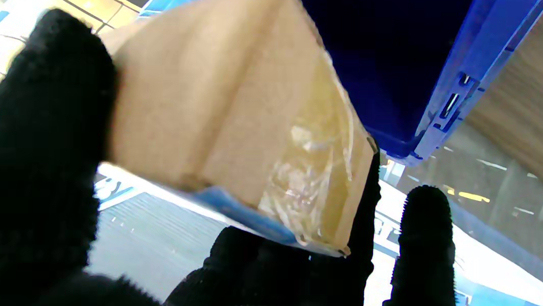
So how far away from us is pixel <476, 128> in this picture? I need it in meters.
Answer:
0.445
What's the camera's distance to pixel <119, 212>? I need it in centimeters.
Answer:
33.9
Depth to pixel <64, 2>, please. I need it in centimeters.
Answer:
38.2
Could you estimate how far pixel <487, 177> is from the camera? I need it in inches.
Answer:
18.4
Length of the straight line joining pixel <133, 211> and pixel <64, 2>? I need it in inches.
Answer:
12.2
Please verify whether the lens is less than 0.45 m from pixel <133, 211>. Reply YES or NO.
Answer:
YES
